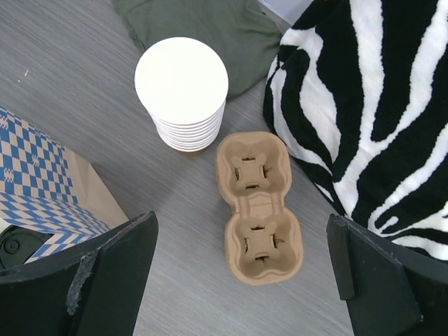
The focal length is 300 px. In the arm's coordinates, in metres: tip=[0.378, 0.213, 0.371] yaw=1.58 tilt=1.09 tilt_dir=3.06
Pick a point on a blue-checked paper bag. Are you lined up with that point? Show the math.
Blue-checked paper bag: pixel (54, 193)
Going straight down, the gripper lands at: (208, 239)
Offset right in the picture ≈ -0.173 m
Offset up in the picture ≈ 0.041 m
Picture right, in the arm's axes = (cos(yaw), sin(yaw)) = (cos(1.58), sin(1.58)) = (-0.009, 1.000)
Picture up, in the arm's axes = (-sin(yaw), cos(yaw)) = (-1.000, -0.009)
Move = offset right × picture right + offset up × picture up = -0.173 × (-0.009, 1.000) + 0.041 × (-1.000, -0.009) = (-0.039, -0.173) m
New position = tip + move = (0.378, 0.213) + (-0.039, -0.173) = (0.339, 0.040) m
Length of the move = √((-0.039)² + (-0.173)²) = 0.177 m
Lined up (within 0.02 m)? 0.177 ≥ 0.02, so no
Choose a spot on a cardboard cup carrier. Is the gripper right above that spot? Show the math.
Cardboard cup carrier: pixel (263, 239)
Going straight down, the gripper lands at: (208, 239)
Offset right in the picture ≈ 0.081 m
Offset up in the picture ≈ 0.000 m
Picture right, in the arm's axes = (cos(yaw), sin(yaw)) = (cos(1.58), sin(1.58)) = (-0.009, 1.000)
Picture up, in the arm's axes = (-sin(yaw), cos(yaw)) = (-1.000, -0.009)
Move = offset right × picture right + offset up × picture up = 0.081 × (-0.009, 1.000) + 0.000 × (-1.000, -0.009) = (-0.001, 0.081) m
New position = tip + move = (0.378, 0.213) + (-0.001, 0.081) = (0.377, 0.294) m
Length of the move = √((-0.001)² + 0.081²) = 0.081 m
Lined up (within 0.02 m)? 0.081 ≥ 0.02, so no
